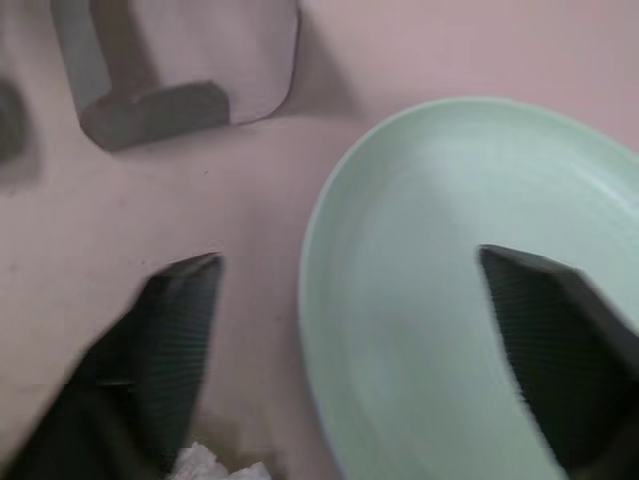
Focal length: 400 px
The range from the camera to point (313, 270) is 139 mm.
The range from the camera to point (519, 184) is 200 mm.
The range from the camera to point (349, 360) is 139 mm.
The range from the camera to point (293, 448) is 129 mm.
